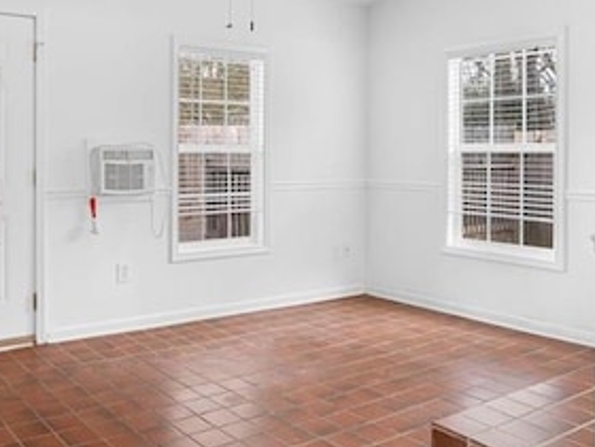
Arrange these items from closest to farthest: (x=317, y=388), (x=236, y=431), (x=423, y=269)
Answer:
1. (x=236, y=431)
2. (x=317, y=388)
3. (x=423, y=269)

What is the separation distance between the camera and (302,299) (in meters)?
5.70

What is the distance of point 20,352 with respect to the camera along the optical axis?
3.99 meters

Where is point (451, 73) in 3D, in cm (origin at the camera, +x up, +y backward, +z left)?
(119, -544, -117)

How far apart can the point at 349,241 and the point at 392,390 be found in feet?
7.96

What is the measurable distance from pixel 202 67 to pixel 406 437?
3.03 meters

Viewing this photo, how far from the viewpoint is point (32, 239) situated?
410 cm

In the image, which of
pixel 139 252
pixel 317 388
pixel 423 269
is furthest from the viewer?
pixel 423 269

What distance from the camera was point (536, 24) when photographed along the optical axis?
4.86 metres

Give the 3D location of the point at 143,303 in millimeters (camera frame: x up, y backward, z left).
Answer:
(-564, -4701, 1104)

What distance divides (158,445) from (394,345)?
2.09m

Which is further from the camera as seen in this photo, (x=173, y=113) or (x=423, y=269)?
(x=423, y=269)

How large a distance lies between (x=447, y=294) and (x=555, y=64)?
1.89 metres

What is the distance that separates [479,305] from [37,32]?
3.75 meters

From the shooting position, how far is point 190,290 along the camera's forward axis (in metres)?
4.97

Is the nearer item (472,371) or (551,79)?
(472,371)

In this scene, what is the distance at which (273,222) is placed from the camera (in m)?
5.47

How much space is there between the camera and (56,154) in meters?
4.15

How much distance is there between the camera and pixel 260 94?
533 centimetres

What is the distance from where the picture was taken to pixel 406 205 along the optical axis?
5.84 m

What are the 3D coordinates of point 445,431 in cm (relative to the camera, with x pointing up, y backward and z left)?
(-80, -288, -55)

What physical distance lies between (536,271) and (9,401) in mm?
3593
